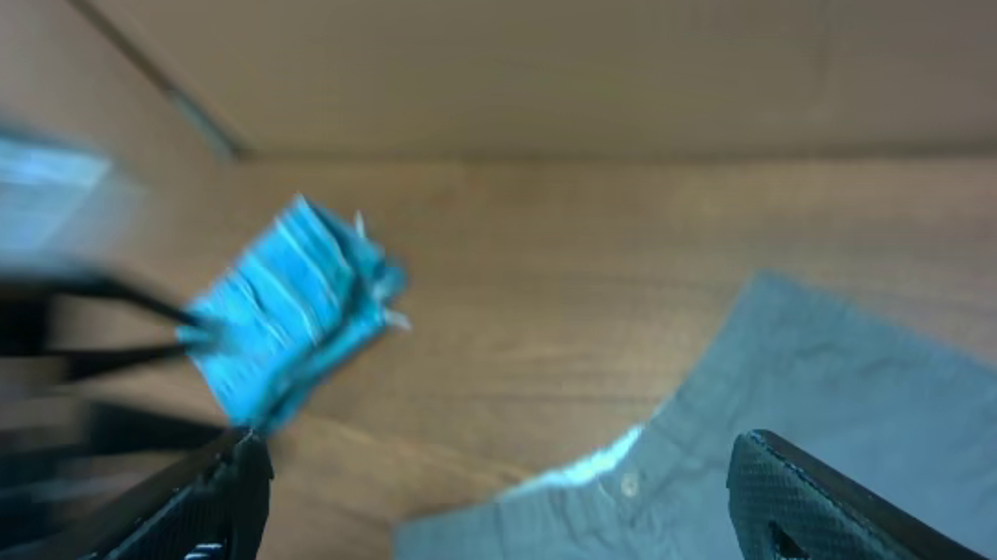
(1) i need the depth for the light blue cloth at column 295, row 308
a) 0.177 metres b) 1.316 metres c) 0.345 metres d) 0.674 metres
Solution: d) 0.674 metres
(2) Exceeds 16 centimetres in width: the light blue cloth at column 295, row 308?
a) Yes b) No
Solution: a) Yes
